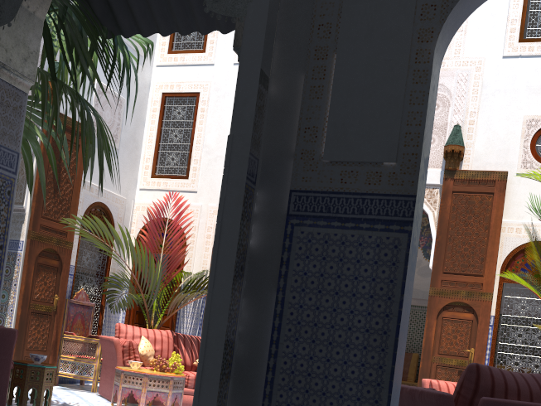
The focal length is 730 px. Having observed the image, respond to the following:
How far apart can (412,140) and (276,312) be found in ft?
2.44

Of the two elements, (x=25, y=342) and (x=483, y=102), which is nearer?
(x=25, y=342)

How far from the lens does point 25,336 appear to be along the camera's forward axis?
6418 mm

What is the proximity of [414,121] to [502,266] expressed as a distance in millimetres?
4630

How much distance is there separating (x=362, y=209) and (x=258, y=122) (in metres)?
0.50

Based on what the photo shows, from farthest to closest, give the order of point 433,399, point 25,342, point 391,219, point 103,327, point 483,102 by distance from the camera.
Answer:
point 103,327, point 483,102, point 25,342, point 433,399, point 391,219

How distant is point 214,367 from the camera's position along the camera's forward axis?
2.26 m

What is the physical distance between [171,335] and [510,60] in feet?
13.4

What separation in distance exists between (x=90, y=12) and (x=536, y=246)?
3.90m

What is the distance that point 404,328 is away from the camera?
90.9 inches

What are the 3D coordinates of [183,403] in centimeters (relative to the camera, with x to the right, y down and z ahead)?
(-75, 171, 605)

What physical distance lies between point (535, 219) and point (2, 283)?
5.19 m

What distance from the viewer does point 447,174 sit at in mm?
7072

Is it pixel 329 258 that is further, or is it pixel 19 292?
pixel 19 292

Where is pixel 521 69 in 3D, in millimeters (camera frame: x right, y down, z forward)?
(2337, -1217, 7151)

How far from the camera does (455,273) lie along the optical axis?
6832mm

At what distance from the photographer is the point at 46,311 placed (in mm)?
6670

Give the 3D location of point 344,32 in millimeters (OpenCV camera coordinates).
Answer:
(256, -584, 2685)

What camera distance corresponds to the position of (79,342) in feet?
22.4

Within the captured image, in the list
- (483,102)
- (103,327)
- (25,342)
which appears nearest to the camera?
(25,342)

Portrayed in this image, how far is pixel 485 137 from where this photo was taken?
23.3ft

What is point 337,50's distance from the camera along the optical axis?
2678mm

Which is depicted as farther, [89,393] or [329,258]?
[89,393]
